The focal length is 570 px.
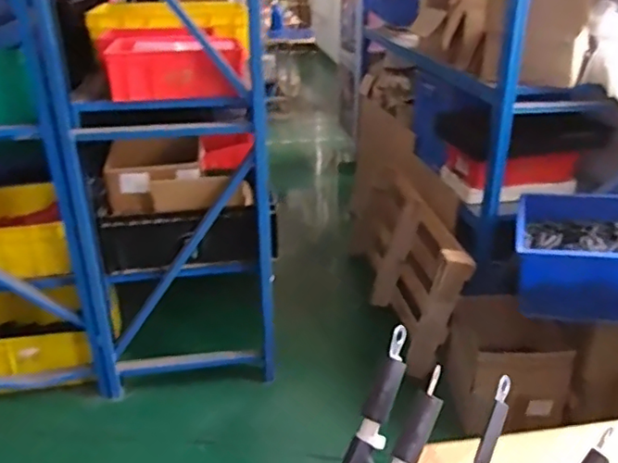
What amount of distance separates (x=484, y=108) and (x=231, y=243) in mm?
961

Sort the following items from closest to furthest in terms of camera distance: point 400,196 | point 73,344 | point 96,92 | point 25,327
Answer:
point 96,92, point 73,344, point 25,327, point 400,196

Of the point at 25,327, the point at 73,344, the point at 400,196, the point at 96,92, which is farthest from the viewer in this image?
the point at 400,196

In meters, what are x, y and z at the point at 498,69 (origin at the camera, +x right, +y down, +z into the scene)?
(0.580, -0.494, 1.753)

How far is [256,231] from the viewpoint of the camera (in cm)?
186.0

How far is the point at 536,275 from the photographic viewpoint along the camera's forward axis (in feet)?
5.528

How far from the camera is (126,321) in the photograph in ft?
6.354

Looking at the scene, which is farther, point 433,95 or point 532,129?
point 433,95

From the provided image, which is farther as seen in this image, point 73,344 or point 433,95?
point 433,95

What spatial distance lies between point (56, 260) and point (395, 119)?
5.634ft

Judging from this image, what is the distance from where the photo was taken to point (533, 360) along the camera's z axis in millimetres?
1808

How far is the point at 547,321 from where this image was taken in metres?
1.767

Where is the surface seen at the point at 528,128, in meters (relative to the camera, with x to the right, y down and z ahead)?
(0.784, -0.369, 2.051)

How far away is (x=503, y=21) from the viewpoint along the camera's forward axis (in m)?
1.732

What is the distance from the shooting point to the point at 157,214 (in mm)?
1846

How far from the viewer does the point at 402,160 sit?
2679mm

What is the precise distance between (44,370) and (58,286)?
1.007ft

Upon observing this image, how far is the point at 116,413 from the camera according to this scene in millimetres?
2019

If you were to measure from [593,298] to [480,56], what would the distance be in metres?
0.848

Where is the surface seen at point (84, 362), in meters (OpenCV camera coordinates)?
(-0.779, 0.455, 1.992)

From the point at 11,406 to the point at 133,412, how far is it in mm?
409

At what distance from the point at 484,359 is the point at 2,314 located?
1.650 m
